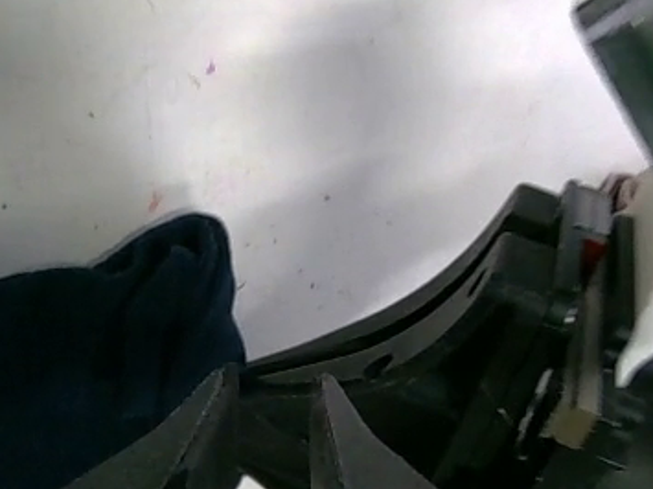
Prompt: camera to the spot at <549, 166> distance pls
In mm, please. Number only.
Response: 386

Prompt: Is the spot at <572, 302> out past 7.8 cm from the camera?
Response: Yes

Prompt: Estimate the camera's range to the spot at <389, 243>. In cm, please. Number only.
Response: 29.1

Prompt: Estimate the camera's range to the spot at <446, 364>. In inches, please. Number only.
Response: 6.0

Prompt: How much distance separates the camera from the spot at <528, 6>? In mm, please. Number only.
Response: 339

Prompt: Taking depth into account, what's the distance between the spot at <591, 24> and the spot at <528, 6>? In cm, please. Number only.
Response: 22.8

